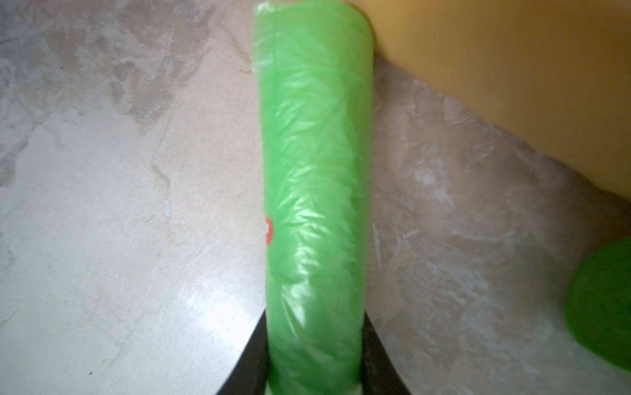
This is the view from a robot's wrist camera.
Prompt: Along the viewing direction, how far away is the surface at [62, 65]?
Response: approximately 15.3 cm

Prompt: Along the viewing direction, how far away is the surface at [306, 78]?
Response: approximately 7.8 cm

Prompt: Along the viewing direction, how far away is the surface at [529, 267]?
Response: approximately 9.5 cm

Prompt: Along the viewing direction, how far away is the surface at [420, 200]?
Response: approximately 10.7 cm

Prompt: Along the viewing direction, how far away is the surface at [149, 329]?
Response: approximately 12.4 cm

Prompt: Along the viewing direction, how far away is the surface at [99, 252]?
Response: approximately 13.4 cm

